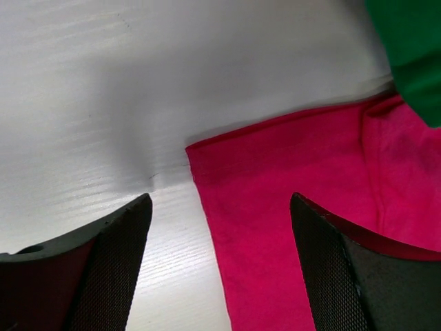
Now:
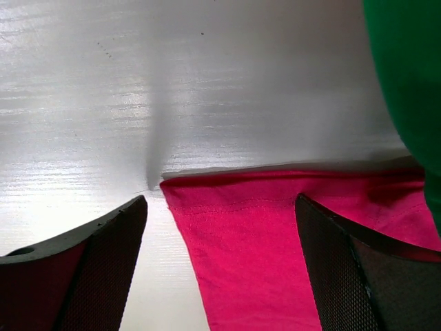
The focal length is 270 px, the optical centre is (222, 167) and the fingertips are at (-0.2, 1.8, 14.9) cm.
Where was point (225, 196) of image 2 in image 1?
[242, 154]
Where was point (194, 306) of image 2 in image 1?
out of view
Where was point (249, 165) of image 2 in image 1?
[259, 113]
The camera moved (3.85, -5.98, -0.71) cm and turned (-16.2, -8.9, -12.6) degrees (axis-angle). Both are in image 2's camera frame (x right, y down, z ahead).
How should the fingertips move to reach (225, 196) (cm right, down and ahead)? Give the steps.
Match in image 1: (242, 154)
Lens distortion: small
With the camera's turn undone = (242, 154) rotated by (16.2, 8.9, 12.6) degrees = (299, 83)
Shift in y = 83 - 196 = -113 px
Pixels from centre = 83 - 167 = -84 px
Depth = (focal length · move down - pixels from centre · move ahead) / shift = (270 · (-5.98) - (-84) · (-0.71)) / (-113) = (-1614.6 - 59.64) / (-113) = -1674.24 / (-113) = 14.8 cm
Right of the camera = (x - centre x) · depth / focal length = (225 - 222) · 14.8 / 270 = 0.2 cm
Down from the camera = (y - centre y) · depth / focal length = (196 - 167) · 14.8 / 270 = 1.6 cm
Offset = (right, down, depth) - fingertips = (0.2, 1.6, 14.8) - (-0.2, 1.8, 14.9) = (0.4, -0.2, -0.1) cm
If I closed now, would that point be between the fingertips? yes
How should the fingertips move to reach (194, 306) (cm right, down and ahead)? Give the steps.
Match in image 1: out of view, so can't triangulate
Estimated depth ≈ 25.9 cm
Right of the camera = (x - centre x) · depth / focal length = (194 - 222) · 25.9 / 270 = -2.7 cm
Down from the camera = (y - centre y) · depth / focal length = (306 - 167) · 25.9 / 270 = 13.3 cm
Offset = (right, down, depth) - fingertips = (-2.7, 13.3, 25.9) - (-0.2, 1.8, 14.9) = (-2.5, 11.5, 11.0) cm
If I closed now, would that point be between the fingertips? no
